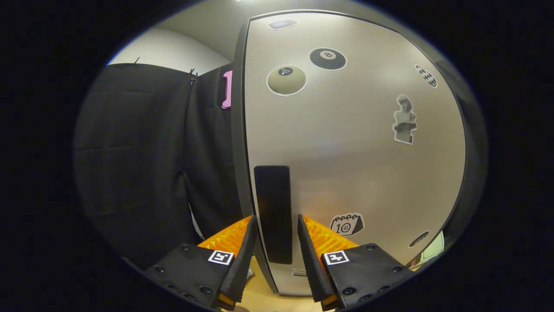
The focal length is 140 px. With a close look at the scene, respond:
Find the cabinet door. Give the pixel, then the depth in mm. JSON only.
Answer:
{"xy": [346, 164], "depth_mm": 120}

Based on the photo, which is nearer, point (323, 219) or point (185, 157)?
point (323, 219)

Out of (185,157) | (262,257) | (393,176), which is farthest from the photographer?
(185,157)

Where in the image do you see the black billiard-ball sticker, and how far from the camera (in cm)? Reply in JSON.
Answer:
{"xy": [328, 58], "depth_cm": 11.2}

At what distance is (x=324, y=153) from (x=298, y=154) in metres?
0.026

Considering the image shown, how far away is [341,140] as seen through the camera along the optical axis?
118 millimetres

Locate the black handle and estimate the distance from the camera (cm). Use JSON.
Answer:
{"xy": [273, 214], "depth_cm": 14.5}

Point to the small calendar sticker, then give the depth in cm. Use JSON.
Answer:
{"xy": [347, 224], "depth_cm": 12.7}

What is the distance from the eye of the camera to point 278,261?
14.8 cm

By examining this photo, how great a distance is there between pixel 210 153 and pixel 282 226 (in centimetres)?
57.4

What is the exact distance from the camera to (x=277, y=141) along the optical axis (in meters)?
0.140

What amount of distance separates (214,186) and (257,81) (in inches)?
24.04

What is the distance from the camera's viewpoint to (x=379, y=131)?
0.107 metres

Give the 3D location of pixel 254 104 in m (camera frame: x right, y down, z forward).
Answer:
(-0.026, -0.070, 0.143)

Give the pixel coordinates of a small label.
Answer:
(298, 273)

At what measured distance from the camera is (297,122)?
0.427 ft

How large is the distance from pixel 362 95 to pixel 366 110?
0.019m

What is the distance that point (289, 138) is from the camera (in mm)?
136

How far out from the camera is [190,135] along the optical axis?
0.602 meters

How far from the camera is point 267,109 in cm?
14.0

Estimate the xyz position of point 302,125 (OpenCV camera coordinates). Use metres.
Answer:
(0.024, -0.038, 0.129)
